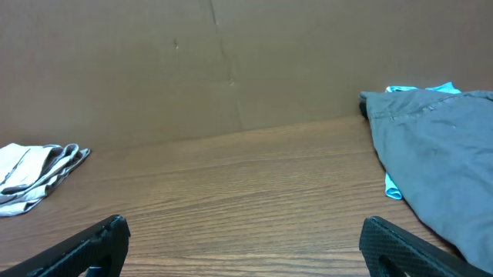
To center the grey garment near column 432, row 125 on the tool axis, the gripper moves 30 centimetres to the right and 8 centimetres down.
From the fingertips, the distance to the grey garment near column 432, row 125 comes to 43 centimetres.
